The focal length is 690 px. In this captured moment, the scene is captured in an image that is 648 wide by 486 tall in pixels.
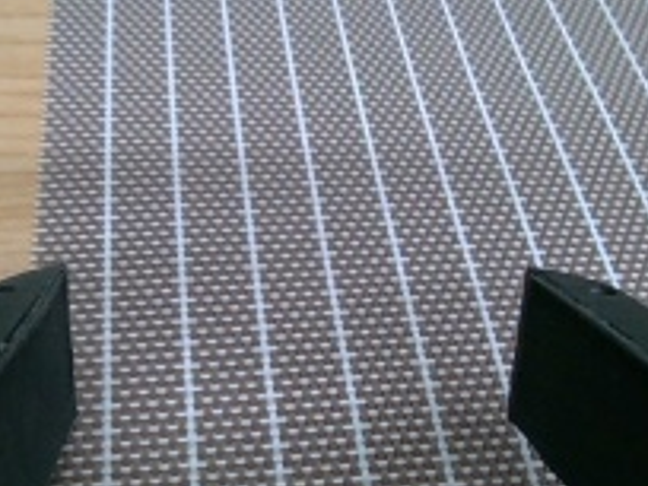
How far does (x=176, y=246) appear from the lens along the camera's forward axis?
0.395 ft

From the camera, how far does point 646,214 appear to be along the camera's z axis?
0.140m

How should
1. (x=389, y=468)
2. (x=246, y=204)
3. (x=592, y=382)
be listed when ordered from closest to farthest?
(x=592, y=382) < (x=389, y=468) < (x=246, y=204)

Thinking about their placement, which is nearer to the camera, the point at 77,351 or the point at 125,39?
the point at 77,351

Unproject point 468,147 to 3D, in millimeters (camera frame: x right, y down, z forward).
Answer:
(28, -19, 143)

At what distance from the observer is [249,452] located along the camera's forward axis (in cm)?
10.3

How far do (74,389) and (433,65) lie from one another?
3.99 inches

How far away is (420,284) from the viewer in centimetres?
12.4

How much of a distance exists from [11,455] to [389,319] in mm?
68

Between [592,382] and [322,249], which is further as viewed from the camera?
[322,249]

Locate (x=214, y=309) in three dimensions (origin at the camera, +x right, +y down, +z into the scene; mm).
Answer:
(-19, 11, 115)

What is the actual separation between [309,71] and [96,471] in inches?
3.61

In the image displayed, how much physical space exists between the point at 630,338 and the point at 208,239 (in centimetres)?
7.0

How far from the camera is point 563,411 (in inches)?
3.38

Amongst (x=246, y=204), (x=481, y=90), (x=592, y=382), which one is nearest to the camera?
(x=592, y=382)

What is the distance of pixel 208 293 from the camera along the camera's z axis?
11.6 cm

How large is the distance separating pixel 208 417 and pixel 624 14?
137 millimetres

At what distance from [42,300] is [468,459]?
0.068 m

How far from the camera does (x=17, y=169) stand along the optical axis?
12.4cm

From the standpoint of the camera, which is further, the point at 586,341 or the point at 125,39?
the point at 125,39

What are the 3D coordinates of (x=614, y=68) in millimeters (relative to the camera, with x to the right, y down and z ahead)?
(63, -38, 162)

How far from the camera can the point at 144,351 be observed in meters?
0.109

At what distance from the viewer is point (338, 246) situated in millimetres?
125
